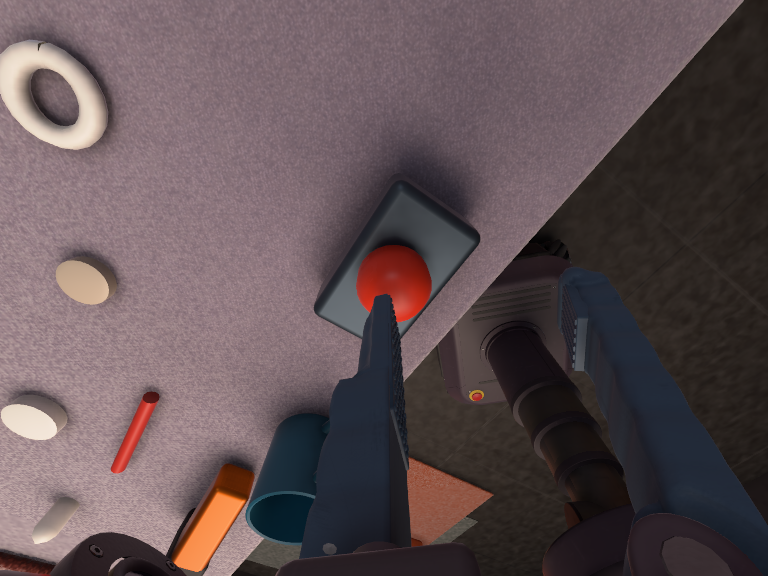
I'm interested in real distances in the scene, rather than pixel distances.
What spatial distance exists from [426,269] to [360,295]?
5.1 cm

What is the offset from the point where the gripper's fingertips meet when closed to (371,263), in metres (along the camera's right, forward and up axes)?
(-0.016, 0.026, 0.036)

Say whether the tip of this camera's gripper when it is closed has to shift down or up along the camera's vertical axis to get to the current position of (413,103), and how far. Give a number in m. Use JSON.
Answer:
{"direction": "up", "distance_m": 0.156}

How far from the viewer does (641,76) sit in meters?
0.239

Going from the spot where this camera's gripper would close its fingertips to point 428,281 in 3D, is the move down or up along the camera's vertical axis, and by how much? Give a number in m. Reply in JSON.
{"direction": "up", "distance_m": 0.023}

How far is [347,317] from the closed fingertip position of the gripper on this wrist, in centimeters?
7.7

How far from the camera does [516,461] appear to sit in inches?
60.28

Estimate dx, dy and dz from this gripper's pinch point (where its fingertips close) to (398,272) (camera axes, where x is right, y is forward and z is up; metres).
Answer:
(0.002, 0.016, 0.029)

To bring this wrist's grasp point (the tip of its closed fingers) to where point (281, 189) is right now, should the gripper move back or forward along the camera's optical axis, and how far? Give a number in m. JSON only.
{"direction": "forward", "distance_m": 0.069}

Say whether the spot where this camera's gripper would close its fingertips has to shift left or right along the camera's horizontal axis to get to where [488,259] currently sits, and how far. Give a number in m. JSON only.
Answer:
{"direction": "right", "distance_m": 0.089}

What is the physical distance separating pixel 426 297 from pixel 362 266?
0.167ft

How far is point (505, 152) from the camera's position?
0.261 meters

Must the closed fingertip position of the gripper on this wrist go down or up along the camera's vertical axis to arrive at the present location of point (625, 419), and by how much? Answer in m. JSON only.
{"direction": "down", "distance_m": 0.023}

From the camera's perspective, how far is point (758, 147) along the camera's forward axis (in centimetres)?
93.4

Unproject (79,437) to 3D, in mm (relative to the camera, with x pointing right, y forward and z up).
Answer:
(-371, 399, -182)

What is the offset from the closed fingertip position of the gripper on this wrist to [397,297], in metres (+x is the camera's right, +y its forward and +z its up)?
(0.001, 0.019, 0.012)

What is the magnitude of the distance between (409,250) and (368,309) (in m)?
0.052

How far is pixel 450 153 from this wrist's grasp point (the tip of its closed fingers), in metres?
0.146

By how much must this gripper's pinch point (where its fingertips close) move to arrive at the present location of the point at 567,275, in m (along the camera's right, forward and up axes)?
(0.087, -0.034, 0.025)

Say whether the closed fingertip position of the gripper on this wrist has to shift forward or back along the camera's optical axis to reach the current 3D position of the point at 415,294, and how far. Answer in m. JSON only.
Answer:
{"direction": "forward", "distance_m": 0.020}
